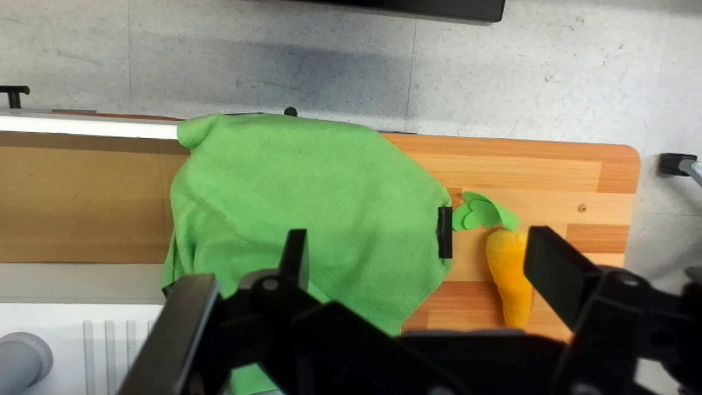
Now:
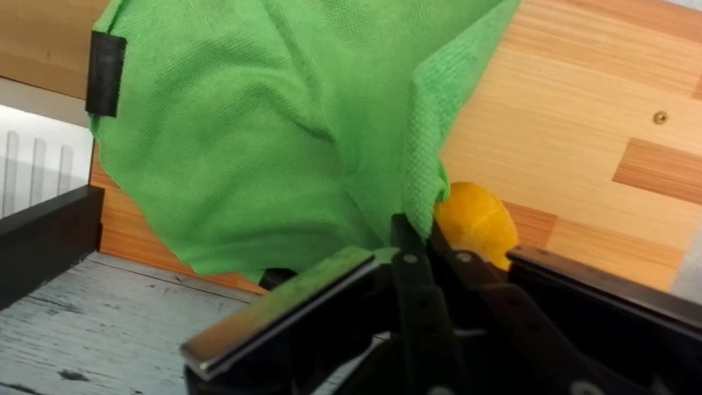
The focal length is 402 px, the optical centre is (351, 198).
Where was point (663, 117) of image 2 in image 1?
[584, 208]
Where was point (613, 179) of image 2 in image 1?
hidden
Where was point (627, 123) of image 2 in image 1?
[564, 216]
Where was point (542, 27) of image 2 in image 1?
[497, 172]
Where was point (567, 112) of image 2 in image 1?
[525, 218]
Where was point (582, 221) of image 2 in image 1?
hidden
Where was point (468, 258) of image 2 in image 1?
on the gripper
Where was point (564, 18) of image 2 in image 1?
[508, 164]
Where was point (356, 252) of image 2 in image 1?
moved
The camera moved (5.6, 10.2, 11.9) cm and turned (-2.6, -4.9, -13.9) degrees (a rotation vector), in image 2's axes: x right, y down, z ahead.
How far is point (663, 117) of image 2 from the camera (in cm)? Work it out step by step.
In image 1: (584, 208)
Lens distortion: small
Without the rotation = (584, 208) rotated by (2.6, 4.9, 13.9) degrees = (624, 253)
Disparity in y = 253 - 117 = 136 px
Pixels from centre = 253 - 198 = 55 px
Depth = (focal length × move down - pixels from centre × move ahead) / disparity = (402 × 10.2 - 55 × 11.9) / 136 = (4100.4 - 654.5) / 136 = 3445.9 / 136 = 25.3 cm
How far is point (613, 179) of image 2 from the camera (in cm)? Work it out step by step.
In image 1: hidden, so can't triangulate
Estimated depth ≈ 26.8 cm
